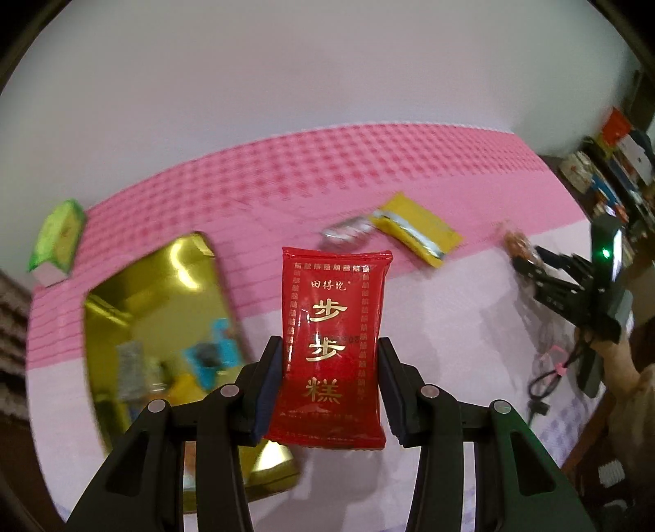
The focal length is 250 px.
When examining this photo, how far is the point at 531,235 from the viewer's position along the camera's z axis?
0.944ft

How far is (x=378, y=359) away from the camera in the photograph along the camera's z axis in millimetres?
103

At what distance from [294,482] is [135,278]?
24.5 cm

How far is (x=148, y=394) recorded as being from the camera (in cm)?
14.6

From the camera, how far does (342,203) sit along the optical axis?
0.966 feet

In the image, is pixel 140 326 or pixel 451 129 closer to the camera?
pixel 140 326

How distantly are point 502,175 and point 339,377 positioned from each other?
0.458m

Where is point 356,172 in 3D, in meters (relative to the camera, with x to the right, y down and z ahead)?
(0.039, -0.141, 0.321)

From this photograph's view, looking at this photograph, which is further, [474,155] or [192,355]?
[474,155]

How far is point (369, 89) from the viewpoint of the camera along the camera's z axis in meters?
0.334

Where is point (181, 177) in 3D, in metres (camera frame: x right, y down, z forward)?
(-0.227, -0.153, 0.322)

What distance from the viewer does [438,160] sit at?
13.70 inches

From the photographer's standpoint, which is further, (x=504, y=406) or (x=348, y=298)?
(x=348, y=298)

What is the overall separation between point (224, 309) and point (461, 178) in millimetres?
374

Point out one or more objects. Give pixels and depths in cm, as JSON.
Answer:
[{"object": "gold tin", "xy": [135, 311], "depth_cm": 22.1}, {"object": "red snack packet", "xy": [333, 348], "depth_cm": 10.5}]

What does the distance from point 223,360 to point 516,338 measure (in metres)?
0.298

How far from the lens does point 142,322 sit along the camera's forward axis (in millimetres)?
216

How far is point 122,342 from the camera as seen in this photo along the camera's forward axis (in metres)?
0.203
